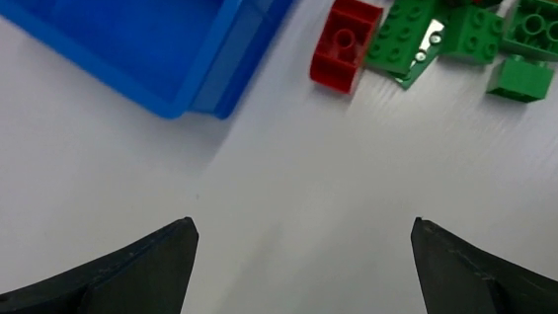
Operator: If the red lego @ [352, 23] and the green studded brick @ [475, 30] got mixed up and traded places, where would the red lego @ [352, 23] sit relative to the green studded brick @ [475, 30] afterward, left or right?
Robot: right
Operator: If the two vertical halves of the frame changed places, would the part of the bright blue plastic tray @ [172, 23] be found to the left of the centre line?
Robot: no
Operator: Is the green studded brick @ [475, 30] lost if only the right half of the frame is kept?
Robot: no
